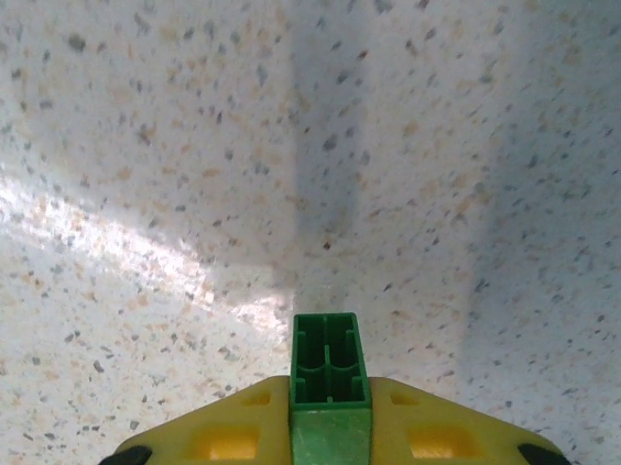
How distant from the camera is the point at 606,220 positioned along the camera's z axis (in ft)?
0.399

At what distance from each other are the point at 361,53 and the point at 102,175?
7.1cm

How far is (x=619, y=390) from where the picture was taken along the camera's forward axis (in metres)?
0.141

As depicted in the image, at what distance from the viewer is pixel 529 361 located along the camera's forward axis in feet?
0.444

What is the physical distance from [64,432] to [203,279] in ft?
0.224

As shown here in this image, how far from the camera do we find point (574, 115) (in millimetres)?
112

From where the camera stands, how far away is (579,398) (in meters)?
0.141

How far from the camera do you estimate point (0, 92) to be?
103 millimetres

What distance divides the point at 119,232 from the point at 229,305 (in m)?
0.035

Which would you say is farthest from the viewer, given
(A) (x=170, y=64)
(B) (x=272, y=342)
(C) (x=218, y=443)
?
(B) (x=272, y=342)

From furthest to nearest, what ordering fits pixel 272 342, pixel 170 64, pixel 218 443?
pixel 272 342 > pixel 170 64 > pixel 218 443

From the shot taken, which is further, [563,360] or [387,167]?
[563,360]

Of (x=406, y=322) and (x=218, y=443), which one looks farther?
(x=406, y=322)

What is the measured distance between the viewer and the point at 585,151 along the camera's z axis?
11.5 centimetres

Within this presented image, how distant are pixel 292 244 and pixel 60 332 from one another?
2.77 inches

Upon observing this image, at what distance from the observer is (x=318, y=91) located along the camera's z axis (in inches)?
4.19

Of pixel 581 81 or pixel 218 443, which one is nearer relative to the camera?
pixel 218 443

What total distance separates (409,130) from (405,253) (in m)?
0.034

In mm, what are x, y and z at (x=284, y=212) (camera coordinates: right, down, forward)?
(-7, -5, 116)

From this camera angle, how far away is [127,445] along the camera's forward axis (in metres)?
0.064

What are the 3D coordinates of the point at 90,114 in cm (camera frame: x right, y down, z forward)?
(-5.3, -2.8, 10.5)

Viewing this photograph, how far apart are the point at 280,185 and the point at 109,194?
0.043 m

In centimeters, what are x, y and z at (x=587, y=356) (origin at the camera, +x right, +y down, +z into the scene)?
(9.1, 4.1, 13.6)
